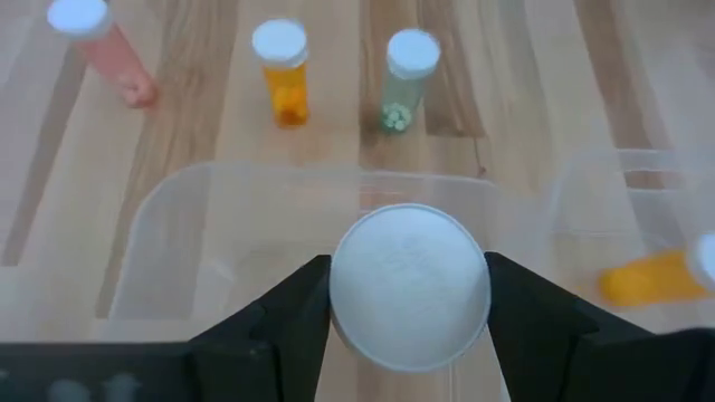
Before grasping, the arm should get the bottle seen at (80, 18) into the image centre. Should the camera yaw left or right?
left

If you extend the line from the small white cap seen at (413, 46) through the bottle seen at (80, 18) beyond the bottle seen at (80, 18), does it keep heading right or left horizontally?
left

